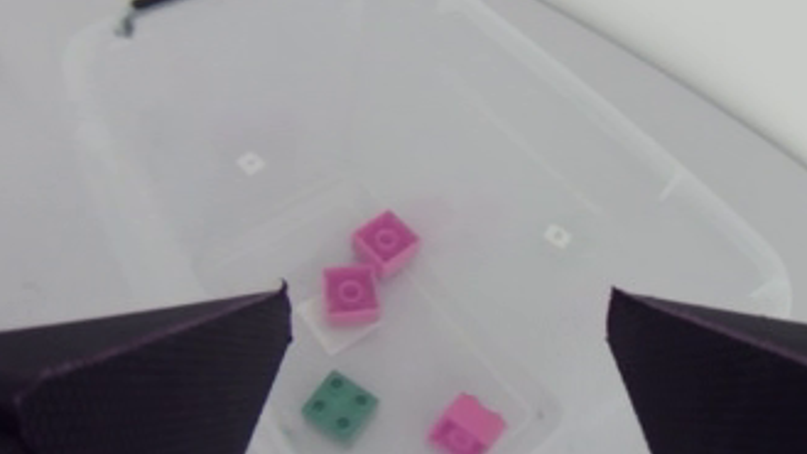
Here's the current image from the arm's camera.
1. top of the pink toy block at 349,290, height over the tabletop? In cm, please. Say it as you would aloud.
Two centimetres
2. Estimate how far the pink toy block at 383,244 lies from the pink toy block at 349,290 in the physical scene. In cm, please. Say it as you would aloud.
Four centimetres
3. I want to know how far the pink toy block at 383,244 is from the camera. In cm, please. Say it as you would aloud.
Thirty-five centimetres
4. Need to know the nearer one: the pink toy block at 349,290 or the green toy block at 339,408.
The green toy block
